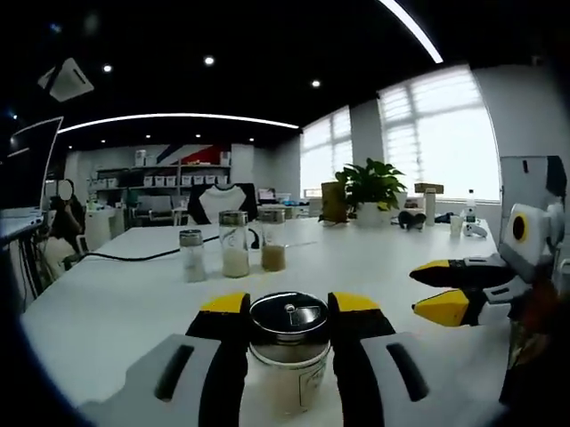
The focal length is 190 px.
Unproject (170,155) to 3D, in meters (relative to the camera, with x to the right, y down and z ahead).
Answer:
(-3.423, -1.600, 4.341)

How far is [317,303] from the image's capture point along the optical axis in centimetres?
9.4

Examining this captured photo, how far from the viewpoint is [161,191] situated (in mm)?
4116

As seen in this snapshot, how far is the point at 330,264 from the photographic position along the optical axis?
40.5 cm

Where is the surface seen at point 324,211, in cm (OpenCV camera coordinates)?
(21.4, -0.2, 119.1)

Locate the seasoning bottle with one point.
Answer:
[291,378]

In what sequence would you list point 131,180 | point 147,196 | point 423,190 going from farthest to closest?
point 147,196 → point 131,180 → point 423,190

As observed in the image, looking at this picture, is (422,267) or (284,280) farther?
(284,280)

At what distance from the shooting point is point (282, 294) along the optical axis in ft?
0.338

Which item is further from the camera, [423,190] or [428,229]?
[423,190]

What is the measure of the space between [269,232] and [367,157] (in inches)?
112.27

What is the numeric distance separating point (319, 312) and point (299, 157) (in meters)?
4.713

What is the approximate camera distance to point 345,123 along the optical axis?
3.155 metres

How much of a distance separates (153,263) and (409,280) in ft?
1.794

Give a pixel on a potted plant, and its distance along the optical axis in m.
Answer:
(369,189), 0.906 m

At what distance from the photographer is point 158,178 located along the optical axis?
13.121ft

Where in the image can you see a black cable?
[134,259]

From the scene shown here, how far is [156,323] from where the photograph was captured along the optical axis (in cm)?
15.3

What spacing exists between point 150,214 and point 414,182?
479.8 cm

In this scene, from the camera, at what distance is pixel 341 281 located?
1.032 feet

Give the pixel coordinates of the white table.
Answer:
(115, 302)
